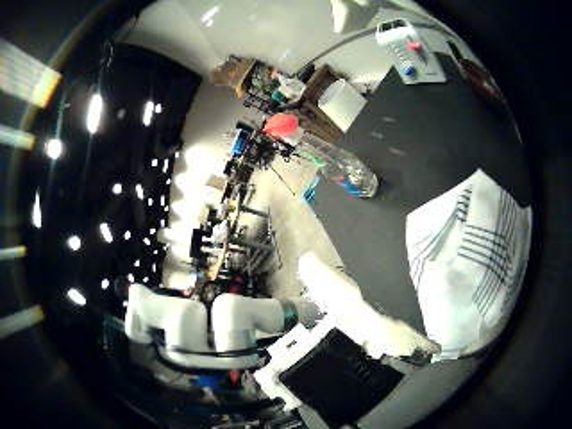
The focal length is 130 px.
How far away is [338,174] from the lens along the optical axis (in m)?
0.240

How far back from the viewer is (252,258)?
2.801 m

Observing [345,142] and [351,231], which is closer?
[351,231]

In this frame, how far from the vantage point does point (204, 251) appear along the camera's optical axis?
1480mm

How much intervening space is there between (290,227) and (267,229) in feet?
2.656

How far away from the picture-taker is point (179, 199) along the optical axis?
543.7 centimetres

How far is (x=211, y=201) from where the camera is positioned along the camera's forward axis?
576.8cm

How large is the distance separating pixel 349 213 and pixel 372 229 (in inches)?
3.24

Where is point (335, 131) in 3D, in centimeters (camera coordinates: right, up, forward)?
(48.5, 76.2, 112.4)

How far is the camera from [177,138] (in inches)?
168.76

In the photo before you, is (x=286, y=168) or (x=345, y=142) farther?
(x=286, y=168)

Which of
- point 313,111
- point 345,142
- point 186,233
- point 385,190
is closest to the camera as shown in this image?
point 385,190

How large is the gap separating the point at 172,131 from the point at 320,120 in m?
5.836

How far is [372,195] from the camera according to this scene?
0.950 feet

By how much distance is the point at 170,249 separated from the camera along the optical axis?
5.837 metres

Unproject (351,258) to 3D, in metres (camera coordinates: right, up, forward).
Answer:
(0.163, -0.113, 0.298)

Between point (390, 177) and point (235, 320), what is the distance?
46.4 centimetres

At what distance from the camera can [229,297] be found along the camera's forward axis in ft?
0.861

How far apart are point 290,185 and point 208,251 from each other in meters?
1.680

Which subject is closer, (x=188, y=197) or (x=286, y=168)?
(x=286, y=168)

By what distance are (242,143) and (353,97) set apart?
441.3 cm

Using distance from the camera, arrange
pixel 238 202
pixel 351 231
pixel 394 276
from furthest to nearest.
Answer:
pixel 238 202
pixel 351 231
pixel 394 276

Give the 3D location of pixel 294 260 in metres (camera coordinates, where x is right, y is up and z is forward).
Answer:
(0.127, -0.611, 1.652)
